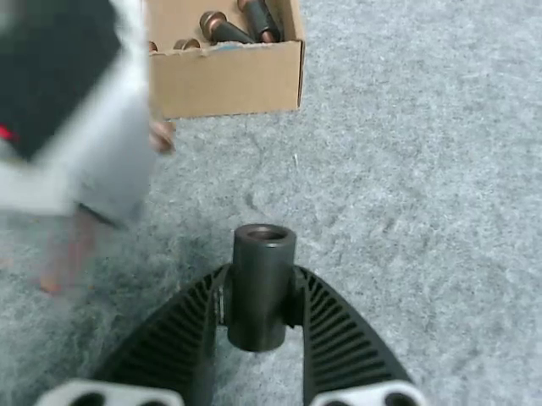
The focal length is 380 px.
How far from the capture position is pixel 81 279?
185 millimetres

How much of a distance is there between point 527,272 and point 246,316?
15.0cm

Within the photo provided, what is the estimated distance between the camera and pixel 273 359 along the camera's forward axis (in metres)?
0.166

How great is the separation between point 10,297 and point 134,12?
0.528 feet

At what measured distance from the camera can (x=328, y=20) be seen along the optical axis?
0.292 metres

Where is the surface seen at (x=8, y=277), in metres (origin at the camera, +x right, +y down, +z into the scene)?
(-0.132, 0.036, 0.185)

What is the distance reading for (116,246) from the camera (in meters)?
0.193

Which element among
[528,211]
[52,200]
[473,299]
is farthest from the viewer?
[528,211]

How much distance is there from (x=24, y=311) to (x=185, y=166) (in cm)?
10.5

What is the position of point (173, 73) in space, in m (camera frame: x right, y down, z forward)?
(-0.058, -0.070, 0.207)

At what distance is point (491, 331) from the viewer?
0.564ft

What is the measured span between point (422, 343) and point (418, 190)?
0.082m

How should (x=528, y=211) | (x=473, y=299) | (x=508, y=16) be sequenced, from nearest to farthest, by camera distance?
(x=473, y=299), (x=528, y=211), (x=508, y=16)

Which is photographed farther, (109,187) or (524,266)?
(524,266)

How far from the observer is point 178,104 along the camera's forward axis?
0.228 m

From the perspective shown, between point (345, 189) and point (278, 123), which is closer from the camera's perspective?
point (345, 189)

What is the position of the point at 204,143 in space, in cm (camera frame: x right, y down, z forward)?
(-4.6, -3.6, 22.9)

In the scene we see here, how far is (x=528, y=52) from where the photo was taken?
0.896 ft

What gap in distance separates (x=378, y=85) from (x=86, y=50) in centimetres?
21.3

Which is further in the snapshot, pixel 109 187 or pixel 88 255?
pixel 88 255

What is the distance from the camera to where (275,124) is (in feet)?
0.775

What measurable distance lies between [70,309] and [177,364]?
123 millimetres

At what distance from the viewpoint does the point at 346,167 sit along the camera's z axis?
219mm
